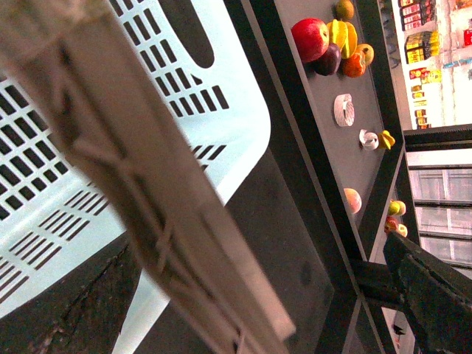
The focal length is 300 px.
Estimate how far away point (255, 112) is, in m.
0.284
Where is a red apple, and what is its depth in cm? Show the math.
Position in the image: (310, 33)
Opposite edges: (305, 18), (319, 57)
Span in the image = sqrt((319 - 305)^2 + (57 - 18)^2) = 41 px
Actual span: about 9.6 cm
Depth = focal length * actual span / span in the image = 300 * 9.6 / 41 = 70.2 cm
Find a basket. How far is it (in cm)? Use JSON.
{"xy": [57, 219], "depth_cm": 27.9}
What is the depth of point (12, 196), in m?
0.282
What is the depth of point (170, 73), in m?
0.287
